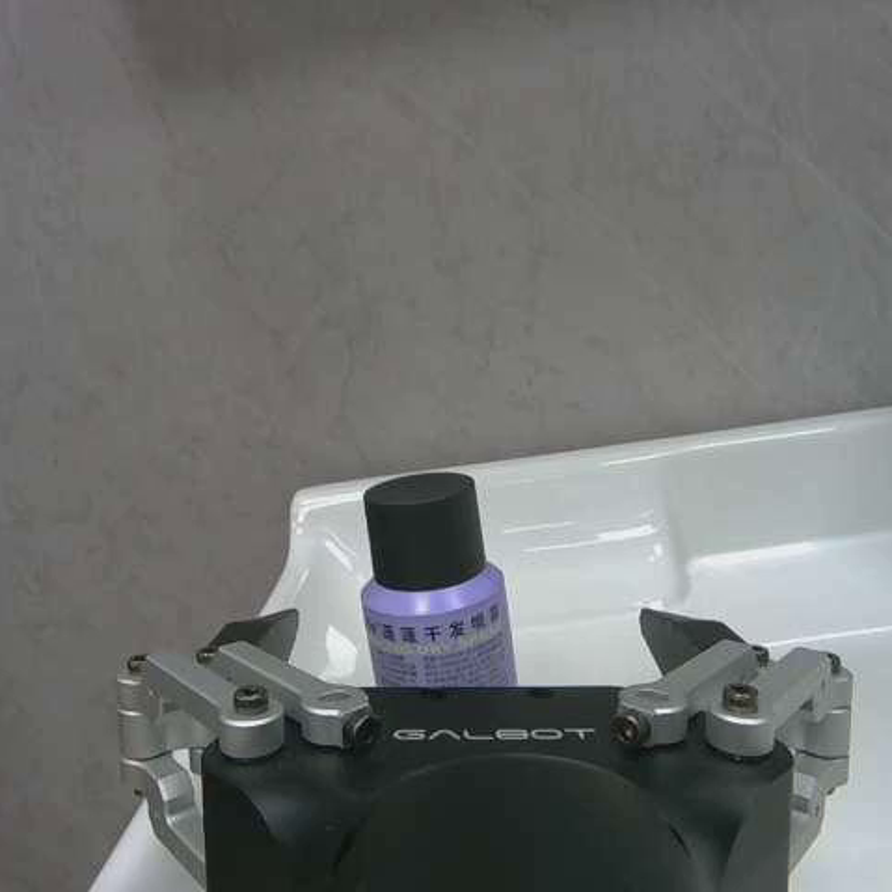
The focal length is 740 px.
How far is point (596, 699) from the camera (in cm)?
14.6
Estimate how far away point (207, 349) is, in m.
0.455
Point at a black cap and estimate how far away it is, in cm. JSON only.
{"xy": [423, 518], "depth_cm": 20.7}
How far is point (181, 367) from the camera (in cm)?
45.9
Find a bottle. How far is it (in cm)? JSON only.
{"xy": [436, 604], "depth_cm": 20.6}
